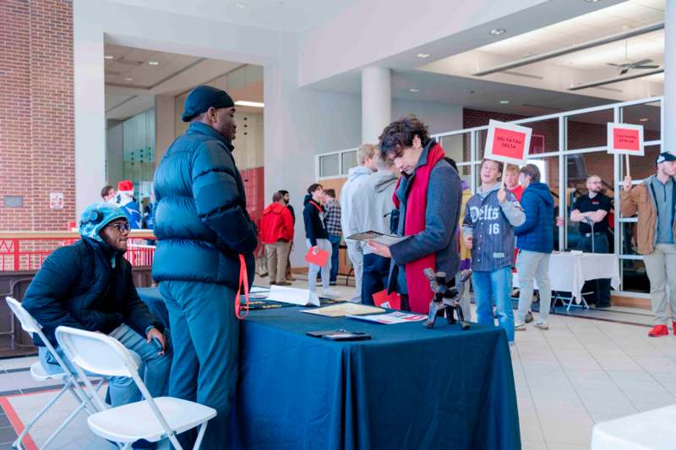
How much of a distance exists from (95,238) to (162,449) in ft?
3.39

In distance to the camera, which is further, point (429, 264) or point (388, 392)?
point (429, 264)

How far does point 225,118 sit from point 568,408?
2.56m

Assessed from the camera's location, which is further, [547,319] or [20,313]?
[547,319]

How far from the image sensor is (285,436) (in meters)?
2.09

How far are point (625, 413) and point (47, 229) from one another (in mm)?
9781

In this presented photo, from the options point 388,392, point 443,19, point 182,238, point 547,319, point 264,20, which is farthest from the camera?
point 264,20

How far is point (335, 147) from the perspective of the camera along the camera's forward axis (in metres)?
13.6

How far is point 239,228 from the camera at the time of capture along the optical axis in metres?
2.19

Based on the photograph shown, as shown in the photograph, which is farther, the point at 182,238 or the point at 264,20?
the point at 264,20

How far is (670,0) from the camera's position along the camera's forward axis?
7406 mm

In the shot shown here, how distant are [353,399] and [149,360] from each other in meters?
1.40

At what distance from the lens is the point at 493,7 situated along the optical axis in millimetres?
8906

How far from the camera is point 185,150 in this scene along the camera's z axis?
226 centimetres

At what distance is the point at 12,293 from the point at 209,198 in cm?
365

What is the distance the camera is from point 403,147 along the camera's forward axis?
9.09 feet

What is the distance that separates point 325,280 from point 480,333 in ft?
21.5

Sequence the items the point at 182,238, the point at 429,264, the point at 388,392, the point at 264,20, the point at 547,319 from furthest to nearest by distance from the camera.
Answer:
1. the point at 264,20
2. the point at 547,319
3. the point at 429,264
4. the point at 182,238
5. the point at 388,392

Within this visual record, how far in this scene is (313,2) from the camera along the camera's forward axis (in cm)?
1126

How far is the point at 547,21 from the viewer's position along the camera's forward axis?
8.95 metres

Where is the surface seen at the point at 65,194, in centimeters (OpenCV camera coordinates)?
(-470, -53, 1085)

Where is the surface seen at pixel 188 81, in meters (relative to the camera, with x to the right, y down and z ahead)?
(-3.91, -3.74, 16.44)

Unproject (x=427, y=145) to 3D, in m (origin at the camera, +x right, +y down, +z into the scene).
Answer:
(0.39, -0.35, 2.76)
